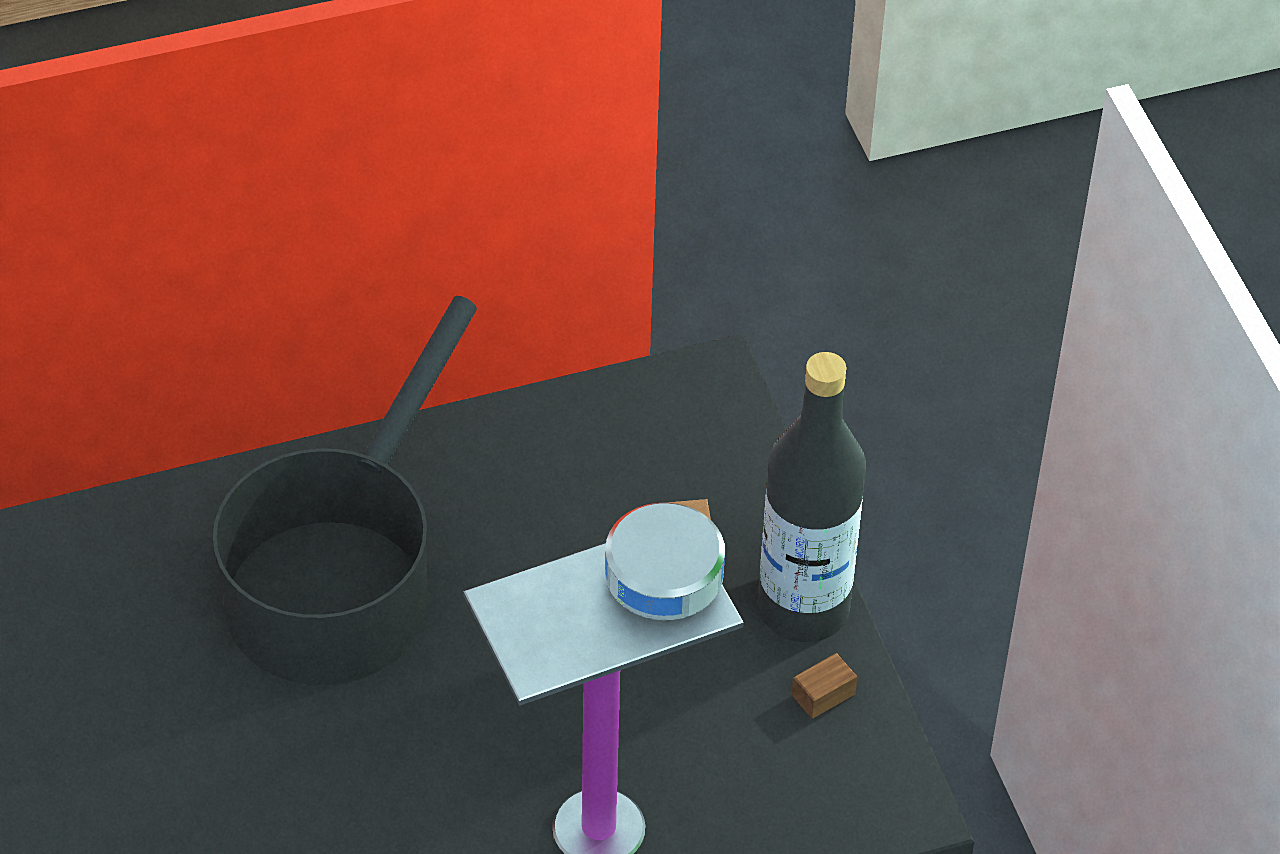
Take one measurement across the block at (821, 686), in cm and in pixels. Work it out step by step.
Actual size ~ 4.9 cm
Edges: (797, 700), (851, 670)
Size in pixels = sqrt((851 - 797)**2 + (700 - 670)**2) = 62 px
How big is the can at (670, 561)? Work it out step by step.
Actual size ~ 8.4 cm
Edges: (605, 561), (724, 561)
Size in pixels = 724 - 605 = 119 px
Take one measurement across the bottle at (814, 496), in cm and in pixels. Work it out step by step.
Actual size ~ 7.4 cm
Edges: (766, 493), (861, 500)
Size in pixels = sqrt((861 - 766)**2 + (500 - 493)**2) = 95 px
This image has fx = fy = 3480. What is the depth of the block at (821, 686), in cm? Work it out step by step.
Depth = focal length * actual size / size in pixels = 3480 * 4.9 / 62 = 275.0 cm
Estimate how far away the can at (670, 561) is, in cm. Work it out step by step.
Depth = focal length * actual size / size in pixels = 3480 * 8.4 / 119 = 245.6 cm
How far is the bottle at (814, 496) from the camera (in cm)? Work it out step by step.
Depth = focal length * actual size / size in pixels = 3480 * 7.4 / 95 = 271.1 cm
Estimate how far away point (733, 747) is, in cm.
276.1
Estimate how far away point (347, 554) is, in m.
2.87
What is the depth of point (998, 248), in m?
4.21
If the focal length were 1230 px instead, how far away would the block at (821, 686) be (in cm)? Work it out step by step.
Depth = focal length * actual size / size in pixels = 1230 * 4.9 / 62 = 97.2 cm
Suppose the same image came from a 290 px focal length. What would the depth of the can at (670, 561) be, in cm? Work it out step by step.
Depth = focal length * actual size / size in pixels = 290 * 8.4 / 119 = 20.5 cm
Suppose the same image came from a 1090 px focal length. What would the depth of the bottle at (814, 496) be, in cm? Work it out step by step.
Depth = focal length * actual size / size in pixels = 1090 * 7.4 / 95 = 84.9 cm
